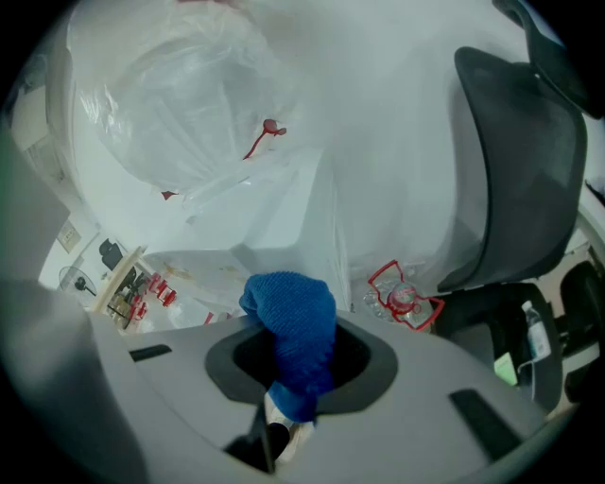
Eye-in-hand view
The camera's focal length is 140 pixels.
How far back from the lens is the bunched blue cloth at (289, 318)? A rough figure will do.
7 centimeters.
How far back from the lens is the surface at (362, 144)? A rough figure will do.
23 centimeters.
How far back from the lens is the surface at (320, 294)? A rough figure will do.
8 centimeters.
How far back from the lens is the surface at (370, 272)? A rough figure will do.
49 centimeters.
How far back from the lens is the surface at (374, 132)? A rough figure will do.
21 centimeters.
